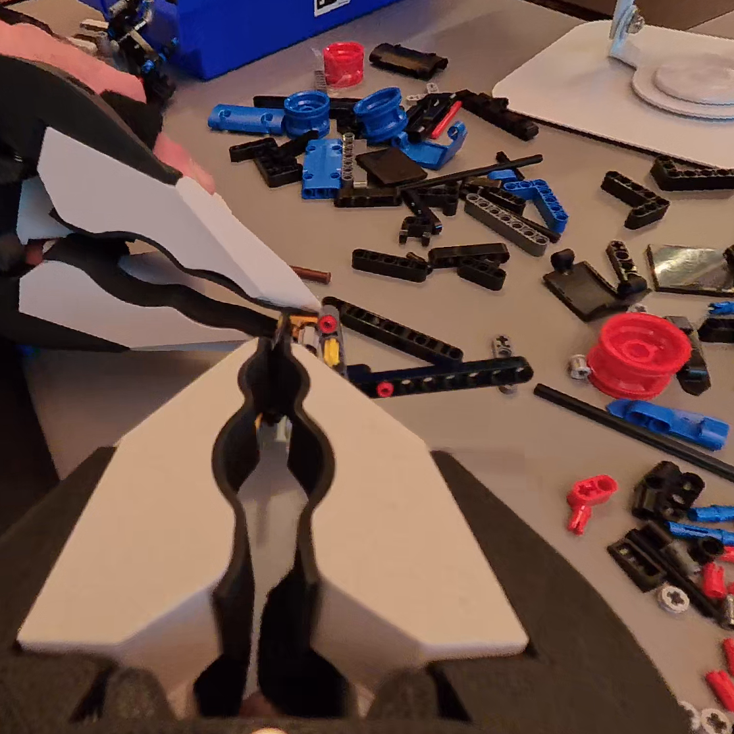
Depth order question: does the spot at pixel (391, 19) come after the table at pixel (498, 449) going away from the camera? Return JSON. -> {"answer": true}
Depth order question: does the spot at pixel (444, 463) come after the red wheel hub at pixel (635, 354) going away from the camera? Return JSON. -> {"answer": false}
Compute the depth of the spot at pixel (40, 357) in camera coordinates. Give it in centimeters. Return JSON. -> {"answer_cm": 23.9}
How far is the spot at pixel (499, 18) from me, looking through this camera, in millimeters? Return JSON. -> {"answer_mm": 495}
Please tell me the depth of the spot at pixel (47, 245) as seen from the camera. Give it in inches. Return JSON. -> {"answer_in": 7.2}
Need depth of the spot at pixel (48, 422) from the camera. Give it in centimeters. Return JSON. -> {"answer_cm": 21.6}
